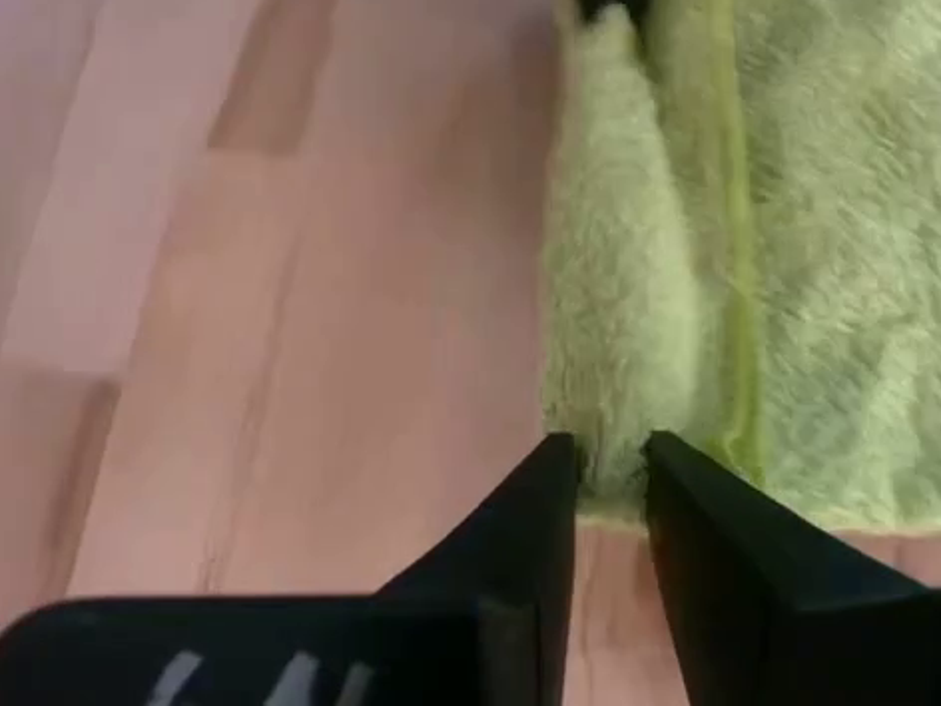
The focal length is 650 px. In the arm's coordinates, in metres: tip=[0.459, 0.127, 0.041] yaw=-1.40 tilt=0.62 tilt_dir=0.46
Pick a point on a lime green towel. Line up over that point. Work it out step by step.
Lime green towel: pixel (864, 234)
Spot straight below the gripper: (605, 459)
Gap right in the image ~ 0.057 m
Gap up in the image ~ 0.053 m
Image right, in the arm's axes = (cos(yaw), sin(yaw)) = (cos(-1.40), sin(-1.40)) = (0.170, -0.985)
Image up, in the arm's axes = (-sin(yaw), cos(yaw)) = (0.985, 0.170)
Move = gap right * image right + gap up * image up = 0.057 * (0.170, -0.985) + 0.053 * (0.985, 0.170) = (0.062, -0.047) m
Target = tip + move = (0.459, 0.127) + (0.062, -0.047) = (0.521, 0.080) m
Length of the move = sqrt(0.062**2 + (-0.047)**2) = 0.078 m
Lined up before the move (within 0.02 m)? 0.078 >= 0.02, so no
